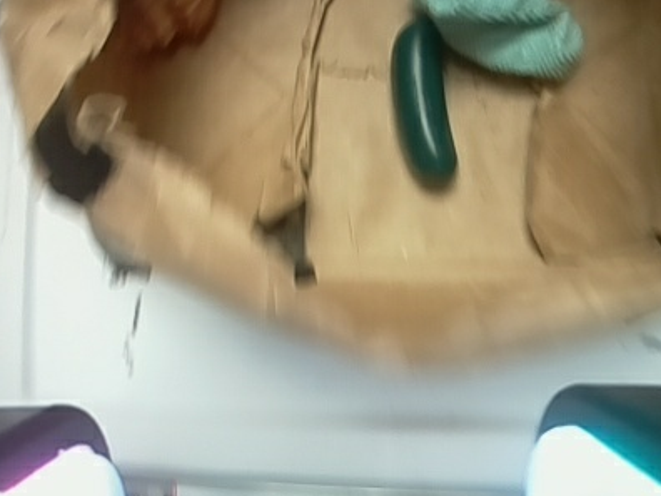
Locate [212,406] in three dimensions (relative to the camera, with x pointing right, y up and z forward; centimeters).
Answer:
(-5.5, -7.5, 25.8)

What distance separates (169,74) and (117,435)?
0.180 metres

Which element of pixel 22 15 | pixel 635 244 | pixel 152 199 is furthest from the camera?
pixel 635 244

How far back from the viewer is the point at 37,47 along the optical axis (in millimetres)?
156

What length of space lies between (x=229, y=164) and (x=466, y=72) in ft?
0.392

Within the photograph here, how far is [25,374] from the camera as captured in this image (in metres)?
0.266

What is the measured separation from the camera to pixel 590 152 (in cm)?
25.0

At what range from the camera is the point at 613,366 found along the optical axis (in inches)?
9.60

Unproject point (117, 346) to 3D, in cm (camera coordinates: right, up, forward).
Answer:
(-10.4, -4.9, 26.4)

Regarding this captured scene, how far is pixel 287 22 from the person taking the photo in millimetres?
265

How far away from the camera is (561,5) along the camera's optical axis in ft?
0.752

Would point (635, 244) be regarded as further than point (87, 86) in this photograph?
Yes

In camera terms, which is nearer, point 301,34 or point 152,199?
point 152,199

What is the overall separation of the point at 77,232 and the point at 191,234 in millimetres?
164

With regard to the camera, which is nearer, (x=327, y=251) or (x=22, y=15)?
(x=22, y=15)

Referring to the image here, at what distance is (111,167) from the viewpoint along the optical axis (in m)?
0.138

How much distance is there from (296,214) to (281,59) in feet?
0.256

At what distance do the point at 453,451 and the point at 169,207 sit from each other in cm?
17.7

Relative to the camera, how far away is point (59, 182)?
0.148m

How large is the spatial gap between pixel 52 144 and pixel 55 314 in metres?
0.153

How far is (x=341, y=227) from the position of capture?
25.8cm

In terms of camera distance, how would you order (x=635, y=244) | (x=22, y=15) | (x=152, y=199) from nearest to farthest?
(x=152, y=199), (x=22, y=15), (x=635, y=244)

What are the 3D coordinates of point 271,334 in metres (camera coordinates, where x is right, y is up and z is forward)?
(-0.028, -0.041, 0.258)
